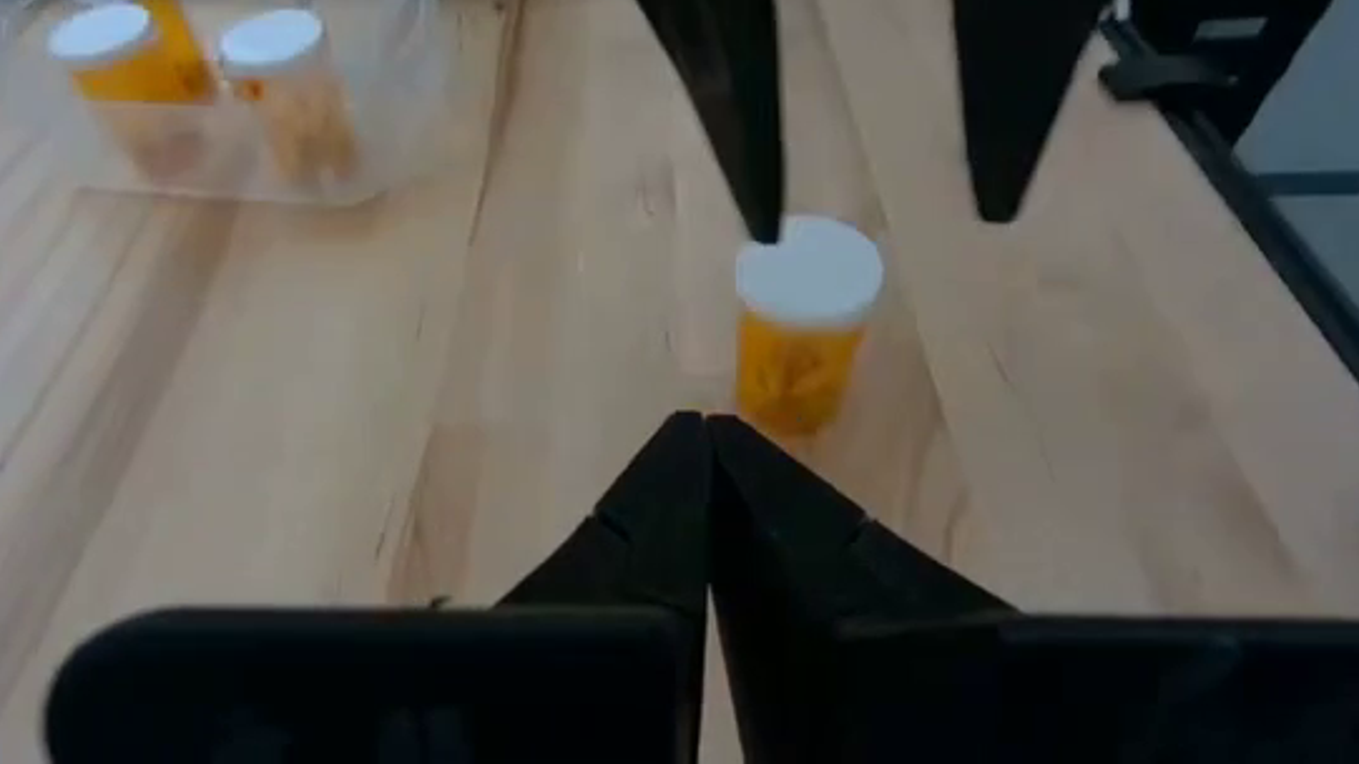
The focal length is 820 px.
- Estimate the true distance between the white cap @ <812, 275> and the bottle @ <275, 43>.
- Somewhere around 26.4 centimetres.
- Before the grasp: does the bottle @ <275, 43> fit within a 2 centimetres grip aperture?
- no
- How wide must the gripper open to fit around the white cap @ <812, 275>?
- Best guess: 4.3 centimetres.
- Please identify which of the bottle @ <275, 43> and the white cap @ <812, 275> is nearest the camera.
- Should be the white cap.
